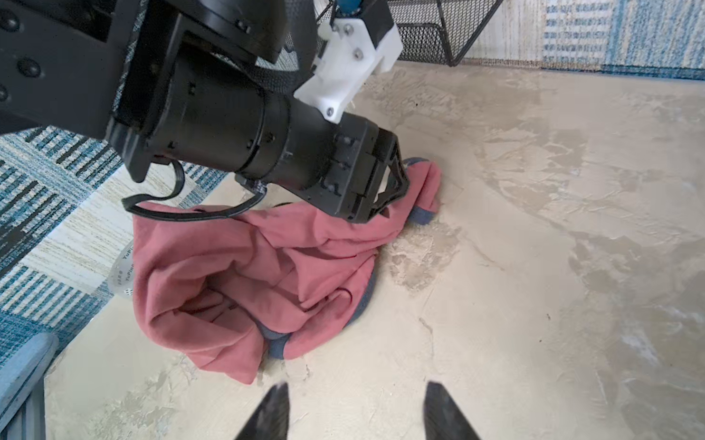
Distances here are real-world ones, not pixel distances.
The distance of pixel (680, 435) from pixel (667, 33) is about 334 millimetres.
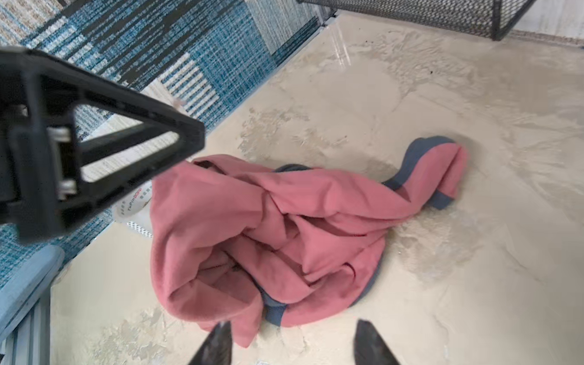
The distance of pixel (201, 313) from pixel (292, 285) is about 87 millimetres.
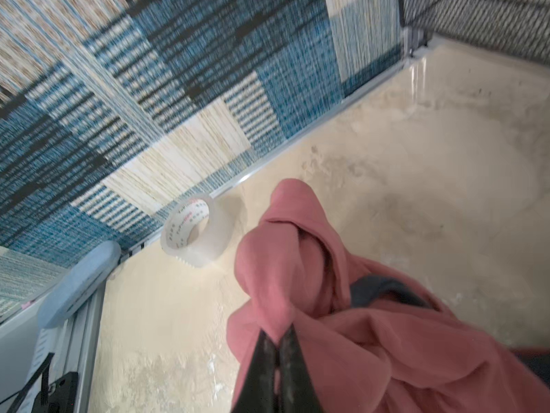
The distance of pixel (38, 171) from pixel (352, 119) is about 503 millimetres.
